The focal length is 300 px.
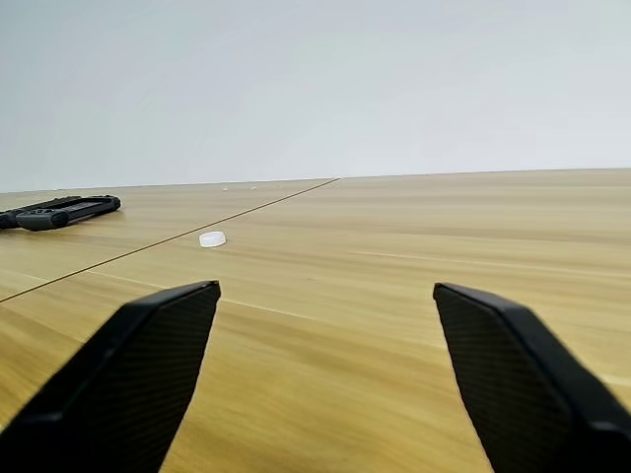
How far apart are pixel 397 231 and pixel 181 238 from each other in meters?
0.272

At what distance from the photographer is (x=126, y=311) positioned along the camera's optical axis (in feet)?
0.216

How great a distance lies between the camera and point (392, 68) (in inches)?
21.08

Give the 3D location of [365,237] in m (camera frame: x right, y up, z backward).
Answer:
(0.053, 0.020, -0.330)

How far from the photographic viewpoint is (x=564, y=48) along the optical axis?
42.8cm

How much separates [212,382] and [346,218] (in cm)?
28.7

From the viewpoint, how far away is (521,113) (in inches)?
19.20

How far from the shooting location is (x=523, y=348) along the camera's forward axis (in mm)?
58

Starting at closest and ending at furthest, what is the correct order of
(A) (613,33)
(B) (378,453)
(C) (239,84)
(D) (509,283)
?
(B) (378,453), (D) (509,283), (A) (613,33), (C) (239,84)

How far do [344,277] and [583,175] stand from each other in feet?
1.518

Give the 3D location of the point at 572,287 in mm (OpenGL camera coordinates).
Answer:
(175, -22, -205)

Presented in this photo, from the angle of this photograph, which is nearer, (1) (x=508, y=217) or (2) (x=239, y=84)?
(1) (x=508, y=217)

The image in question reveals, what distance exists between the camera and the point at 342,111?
1.979 feet

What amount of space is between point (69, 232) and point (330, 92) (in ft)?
1.728

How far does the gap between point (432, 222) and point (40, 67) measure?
1.117 metres

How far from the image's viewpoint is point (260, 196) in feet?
1.957

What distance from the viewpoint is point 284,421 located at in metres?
0.134

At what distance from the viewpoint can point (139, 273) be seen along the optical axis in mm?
299

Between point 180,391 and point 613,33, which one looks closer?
point 180,391

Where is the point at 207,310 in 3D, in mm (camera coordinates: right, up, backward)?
(-34, -17, -93)

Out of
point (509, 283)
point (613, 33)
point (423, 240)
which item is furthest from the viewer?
point (613, 33)

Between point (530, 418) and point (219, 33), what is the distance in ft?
2.622

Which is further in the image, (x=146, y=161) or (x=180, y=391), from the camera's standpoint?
(x=146, y=161)
